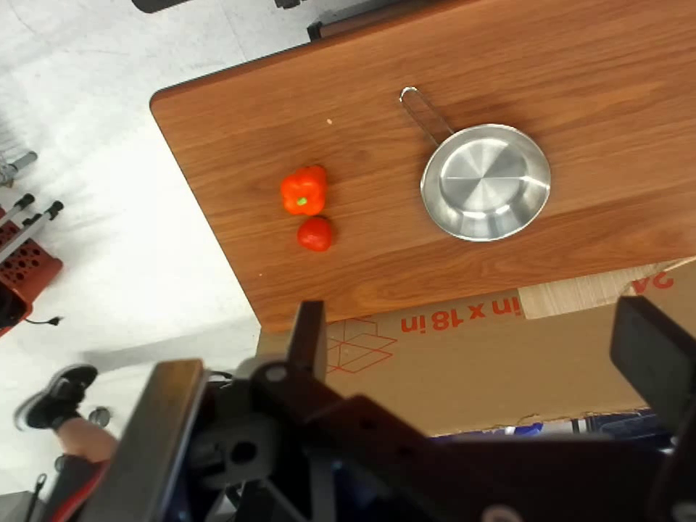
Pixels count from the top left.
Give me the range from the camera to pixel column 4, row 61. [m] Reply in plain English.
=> The distance from the camera to pixel column 4, row 61 is 1.333 m.
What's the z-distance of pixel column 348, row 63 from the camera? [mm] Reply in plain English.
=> Pixel column 348, row 63 has a depth from the camera of 537 mm.
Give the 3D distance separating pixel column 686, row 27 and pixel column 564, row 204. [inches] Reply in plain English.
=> Pixel column 686, row 27 and pixel column 564, row 204 are 7.9 in apart.
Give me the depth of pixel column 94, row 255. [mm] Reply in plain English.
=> From the viewpoint of this photo, pixel column 94, row 255 is 1635 mm away.
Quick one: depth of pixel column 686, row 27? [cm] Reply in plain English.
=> The range from the camera to pixel column 686, row 27 is 47.7 cm.
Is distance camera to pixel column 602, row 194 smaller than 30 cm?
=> No
